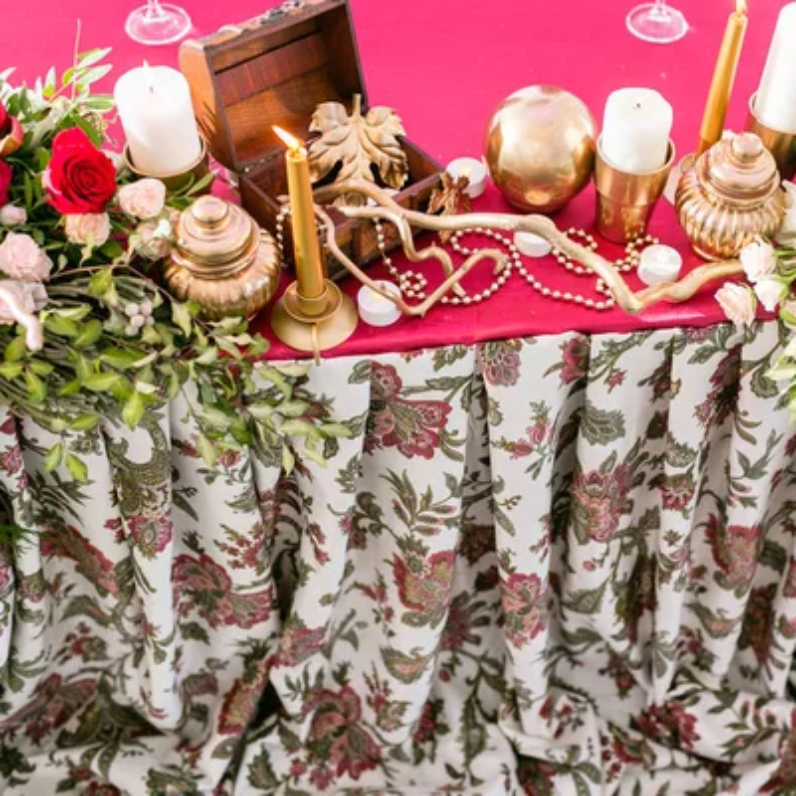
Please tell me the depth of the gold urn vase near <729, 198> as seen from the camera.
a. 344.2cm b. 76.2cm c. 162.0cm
c.
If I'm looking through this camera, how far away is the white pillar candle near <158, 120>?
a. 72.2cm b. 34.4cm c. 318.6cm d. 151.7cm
d.
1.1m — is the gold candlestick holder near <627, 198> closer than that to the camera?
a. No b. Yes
a.
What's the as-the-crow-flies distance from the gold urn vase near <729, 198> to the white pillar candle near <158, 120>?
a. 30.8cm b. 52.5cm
b.
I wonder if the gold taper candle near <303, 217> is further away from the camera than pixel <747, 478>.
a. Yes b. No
b.
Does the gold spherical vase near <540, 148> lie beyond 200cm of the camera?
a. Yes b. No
b.
